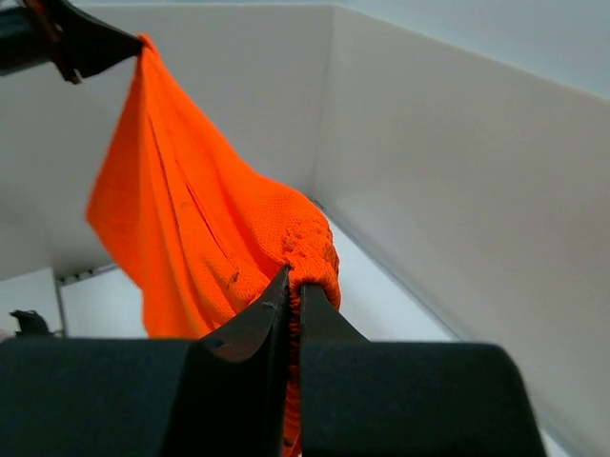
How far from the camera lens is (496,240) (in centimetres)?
67.9

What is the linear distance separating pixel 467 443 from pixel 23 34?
20.15 inches

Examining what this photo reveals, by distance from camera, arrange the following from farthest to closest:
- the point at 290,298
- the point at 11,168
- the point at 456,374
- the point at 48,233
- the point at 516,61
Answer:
the point at 48,233
the point at 11,168
the point at 516,61
the point at 290,298
the point at 456,374

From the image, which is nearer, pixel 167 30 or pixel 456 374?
pixel 456 374

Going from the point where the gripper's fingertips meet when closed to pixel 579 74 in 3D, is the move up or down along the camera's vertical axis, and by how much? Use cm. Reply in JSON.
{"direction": "up", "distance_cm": 22.5}

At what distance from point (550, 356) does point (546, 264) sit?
183 millimetres

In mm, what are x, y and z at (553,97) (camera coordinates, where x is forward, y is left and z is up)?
(523, -339, 182)

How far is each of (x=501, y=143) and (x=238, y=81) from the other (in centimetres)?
57.0

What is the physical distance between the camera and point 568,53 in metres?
0.509

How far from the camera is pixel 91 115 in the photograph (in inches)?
28.46

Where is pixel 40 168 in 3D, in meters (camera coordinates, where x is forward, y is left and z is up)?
(0.728, 0.538, 0.114)

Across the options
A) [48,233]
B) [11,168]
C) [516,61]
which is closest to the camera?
[516,61]

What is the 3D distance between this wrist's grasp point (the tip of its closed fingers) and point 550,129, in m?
0.548

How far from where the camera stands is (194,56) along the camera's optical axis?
30.15 inches

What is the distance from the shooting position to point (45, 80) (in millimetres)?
651

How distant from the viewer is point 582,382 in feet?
2.051

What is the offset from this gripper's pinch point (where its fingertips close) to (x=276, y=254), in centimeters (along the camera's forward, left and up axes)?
(0.3, 0.9, 0.7)

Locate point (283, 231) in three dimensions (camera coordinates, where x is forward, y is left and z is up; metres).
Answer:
(0.157, 0.013, -0.003)

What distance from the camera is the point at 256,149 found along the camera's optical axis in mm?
987

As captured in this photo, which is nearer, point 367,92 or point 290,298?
point 290,298

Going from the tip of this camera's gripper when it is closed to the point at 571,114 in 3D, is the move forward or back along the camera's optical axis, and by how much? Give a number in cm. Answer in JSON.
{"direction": "forward", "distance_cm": 36.1}

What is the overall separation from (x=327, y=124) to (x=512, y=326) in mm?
663

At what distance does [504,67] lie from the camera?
0.568 metres

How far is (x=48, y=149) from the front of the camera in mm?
717

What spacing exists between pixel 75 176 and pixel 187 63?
1.089 feet

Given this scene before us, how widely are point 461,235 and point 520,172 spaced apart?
0.185 metres
